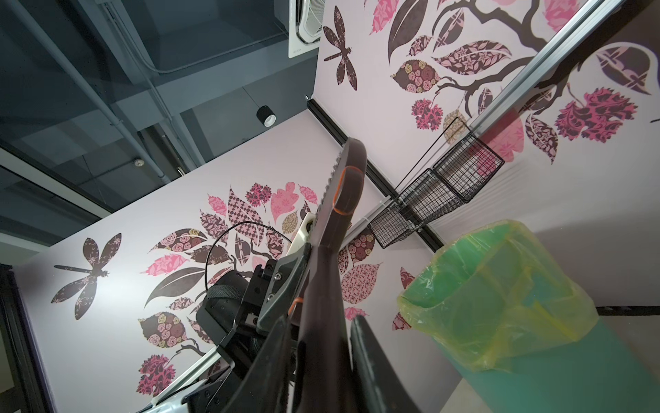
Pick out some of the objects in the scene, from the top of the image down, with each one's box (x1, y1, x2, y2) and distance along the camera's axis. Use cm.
1. black wire basket: [433, 131, 504, 203]; 53.4 cm
2. yellow plastic bag: [397, 220, 598, 371]; 30.8 cm
3. teal trash bin: [398, 221, 660, 413]; 27.2 cm

